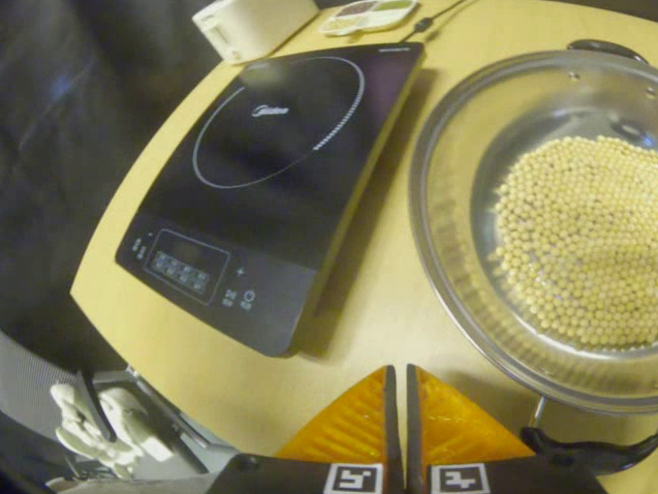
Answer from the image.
Measure the small divided dish at x=366, y=17 to the black induction cooktop at x=268, y=191, straight line.
(a) 0.209 m (b) 0.417 m
Answer: (b) 0.417 m
Measure the wide steel pot at x=458, y=201 to the white toaster at x=252, y=17, straight line.
(a) 0.483 m (b) 0.296 m (c) 0.790 m (d) 1.290 m
Answer: (a) 0.483 m
Measure the spot at pixel x=265, y=23 to the spot at pixel x=255, y=101, straight line.
(a) 0.138 m (b) 0.281 m
Answer: (b) 0.281 m
Measure the spot at pixel x=389, y=180 to the spot at pixel x=352, y=246, straight line.
(a) 0.071 m (b) 0.125 m
Answer: (a) 0.071 m
